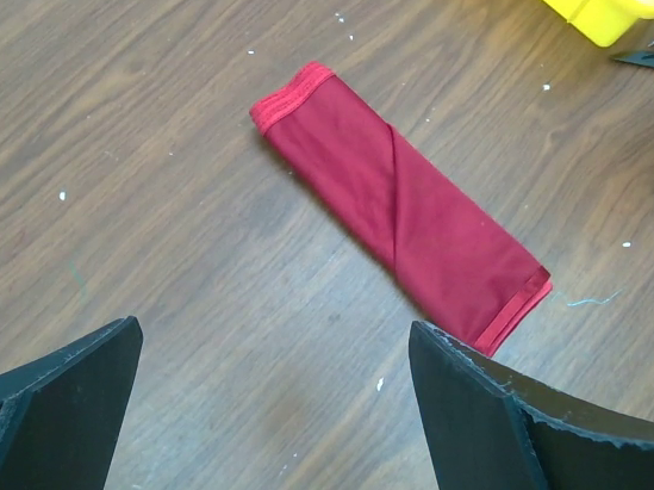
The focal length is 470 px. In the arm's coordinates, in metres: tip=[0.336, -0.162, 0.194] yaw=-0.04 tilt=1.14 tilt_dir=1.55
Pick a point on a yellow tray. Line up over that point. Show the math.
Yellow tray: at (602, 0)
Going straight down, the gripper lands at: (294, 367)
Error right in the image ≈ 0.237 m
Error up in the image ≈ 0.271 m
Image right, in the arm's axes = (cos(yaw), sin(yaw)) = (cos(-0.04), sin(-0.04)) = (0.999, -0.040)
Image up, in the arm's axes = (-sin(yaw), cos(yaw)) = (0.040, 0.999)
Move = error right × image right + error up × image up = 0.237 × (0.999, -0.040) + 0.271 × (0.040, 0.999) = (0.248, 0.261) m
New position = tip + move = (0.336, -0.162) + (0.248, 0.261) = (0.584, 0.099) m
Length of the move = √(0.248² + 0.261²) = 0.360 m
Lined up before moving (within 0.02 m)? 0.360 ≥ 0.02, so no
